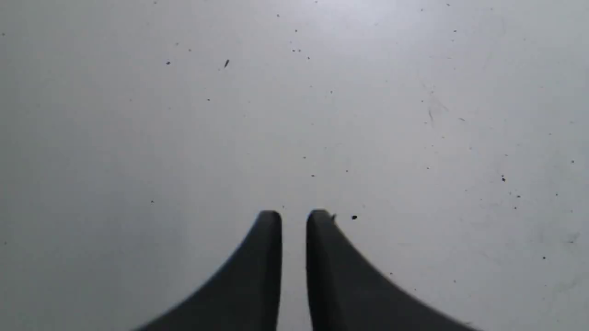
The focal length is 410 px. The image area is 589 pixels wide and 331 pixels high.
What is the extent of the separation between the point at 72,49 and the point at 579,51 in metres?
0.284

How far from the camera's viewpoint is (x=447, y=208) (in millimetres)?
229

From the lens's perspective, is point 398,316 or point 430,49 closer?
point 398,316

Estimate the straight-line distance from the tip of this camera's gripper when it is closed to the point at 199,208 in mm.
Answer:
101

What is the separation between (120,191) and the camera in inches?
8.10

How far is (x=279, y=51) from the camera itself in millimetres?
223

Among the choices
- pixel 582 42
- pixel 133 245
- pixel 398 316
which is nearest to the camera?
pixel 398 316

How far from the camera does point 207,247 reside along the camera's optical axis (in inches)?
8.25

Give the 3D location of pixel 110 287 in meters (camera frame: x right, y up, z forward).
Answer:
(-0.087, -0.071, 0.201)

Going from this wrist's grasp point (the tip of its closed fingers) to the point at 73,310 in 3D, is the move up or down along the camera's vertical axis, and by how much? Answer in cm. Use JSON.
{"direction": "down", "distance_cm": 5.1}

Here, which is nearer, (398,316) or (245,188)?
(398,316)

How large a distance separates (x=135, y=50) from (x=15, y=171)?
0.081 meters

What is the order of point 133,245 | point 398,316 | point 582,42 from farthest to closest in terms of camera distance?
point 582,42 > point 133,245 > point 398,316

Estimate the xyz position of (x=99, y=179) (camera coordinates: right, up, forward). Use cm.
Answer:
(-9.3, -1.9, 20.5)

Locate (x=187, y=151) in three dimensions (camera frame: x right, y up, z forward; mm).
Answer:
(-52, -5, 212)

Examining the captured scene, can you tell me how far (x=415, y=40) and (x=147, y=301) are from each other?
7.77 inches

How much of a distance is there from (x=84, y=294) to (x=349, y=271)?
168 millimetres

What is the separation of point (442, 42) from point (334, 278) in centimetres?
19.5

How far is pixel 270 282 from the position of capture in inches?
3.09

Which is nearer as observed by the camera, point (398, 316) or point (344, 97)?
point (398, 316)

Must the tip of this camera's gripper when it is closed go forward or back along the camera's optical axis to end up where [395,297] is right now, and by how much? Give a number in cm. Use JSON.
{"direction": "back", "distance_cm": 5.0}

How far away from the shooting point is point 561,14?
0.818 feet

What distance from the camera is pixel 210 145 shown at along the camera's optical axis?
21.4cm

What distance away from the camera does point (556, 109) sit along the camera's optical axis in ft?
0.799

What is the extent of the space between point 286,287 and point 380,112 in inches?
4.15

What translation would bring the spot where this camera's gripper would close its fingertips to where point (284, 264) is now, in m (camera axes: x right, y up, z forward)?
(-0.004, -0.034, 0.093)

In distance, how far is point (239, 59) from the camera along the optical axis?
0.220 metres
